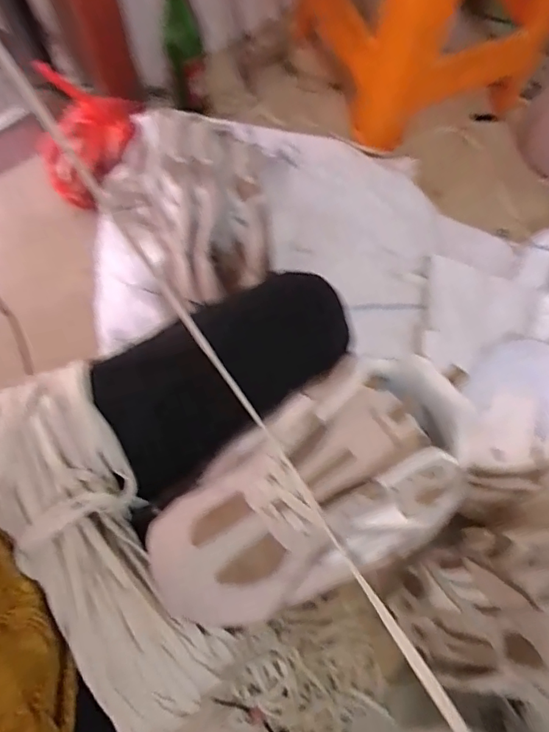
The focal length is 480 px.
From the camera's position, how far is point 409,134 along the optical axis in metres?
0.934

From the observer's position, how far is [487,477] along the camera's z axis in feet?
2.080

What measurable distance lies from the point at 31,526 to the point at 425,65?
92.2 centimetres

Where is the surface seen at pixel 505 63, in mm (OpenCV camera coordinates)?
(412, -536, 872)

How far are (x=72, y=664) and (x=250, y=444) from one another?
0.198 m

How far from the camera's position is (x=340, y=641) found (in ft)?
2.201

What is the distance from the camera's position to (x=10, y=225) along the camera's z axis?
0.821 meters

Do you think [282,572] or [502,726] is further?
[502,726]

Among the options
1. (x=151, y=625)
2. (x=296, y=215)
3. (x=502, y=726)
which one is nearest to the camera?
(x=151, y=625)

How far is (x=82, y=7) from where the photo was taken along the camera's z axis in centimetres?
80.7

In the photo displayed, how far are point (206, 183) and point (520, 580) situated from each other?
612 millimetres

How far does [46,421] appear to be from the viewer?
36.0 cm

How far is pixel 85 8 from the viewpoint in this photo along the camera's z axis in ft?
2.653

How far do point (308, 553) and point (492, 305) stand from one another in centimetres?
60.0

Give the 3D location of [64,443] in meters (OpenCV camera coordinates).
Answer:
(-0.158, 0.059, 0.361)

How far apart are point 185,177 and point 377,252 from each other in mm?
335

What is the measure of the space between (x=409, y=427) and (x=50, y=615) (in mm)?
292

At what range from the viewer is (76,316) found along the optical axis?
2.727 feet

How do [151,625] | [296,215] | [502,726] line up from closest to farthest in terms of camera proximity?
1. [151,625]
2. [502,726]
3. [296,215]

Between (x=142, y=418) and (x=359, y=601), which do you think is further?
(x=359, y=601)

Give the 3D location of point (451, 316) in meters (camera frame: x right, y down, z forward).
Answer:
(0.290, -0.078, 0.787)

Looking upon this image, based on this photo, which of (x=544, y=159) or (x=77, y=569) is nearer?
(x=77, y=569)

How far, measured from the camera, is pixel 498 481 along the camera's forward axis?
2.047 feet
